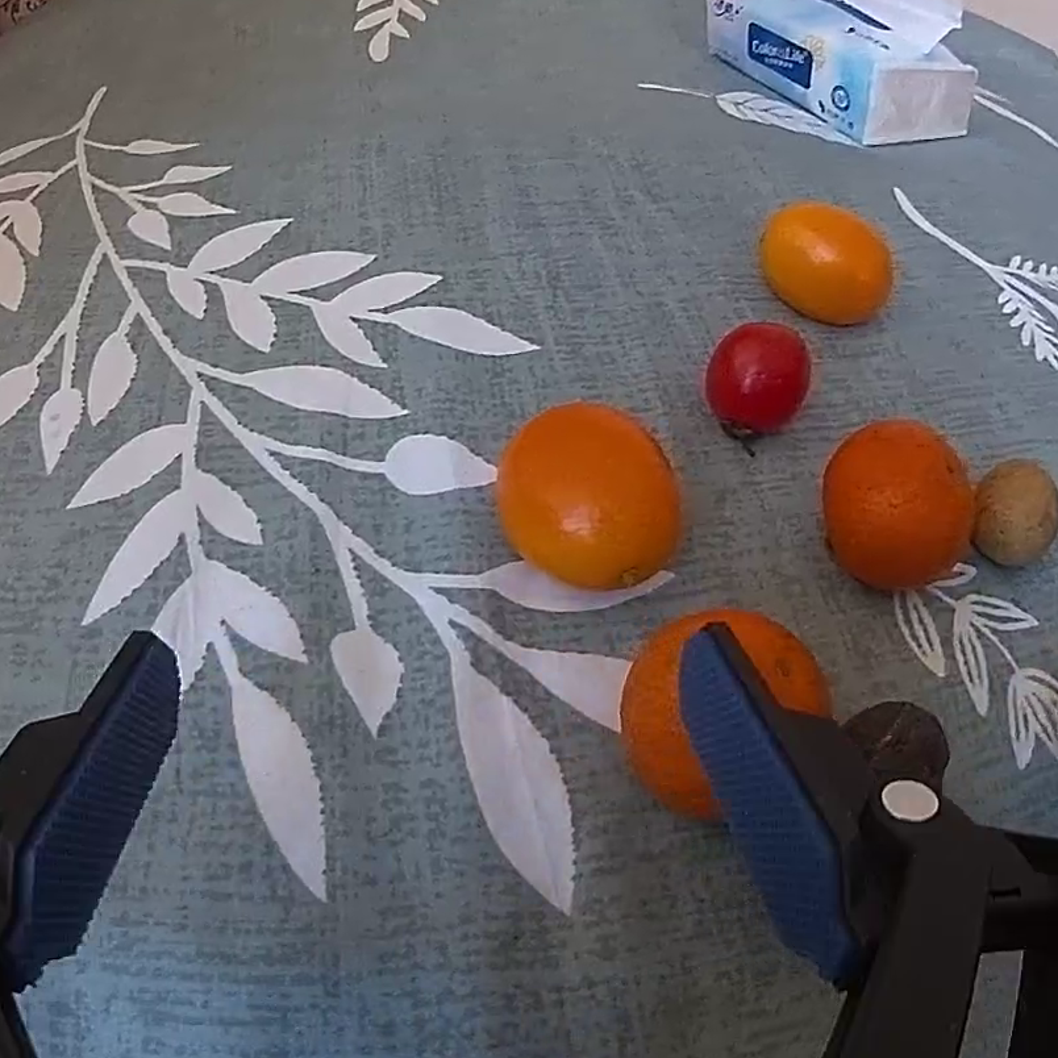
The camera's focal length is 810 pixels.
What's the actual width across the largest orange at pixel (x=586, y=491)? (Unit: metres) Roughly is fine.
Roughly 0.04 m
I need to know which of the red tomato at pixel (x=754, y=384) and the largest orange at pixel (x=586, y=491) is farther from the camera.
The red tomato
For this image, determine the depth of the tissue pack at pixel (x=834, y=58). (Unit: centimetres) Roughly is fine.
Roughly 31 cm
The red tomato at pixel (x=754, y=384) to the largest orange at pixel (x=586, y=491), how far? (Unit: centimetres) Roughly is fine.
Roughly 6 cm
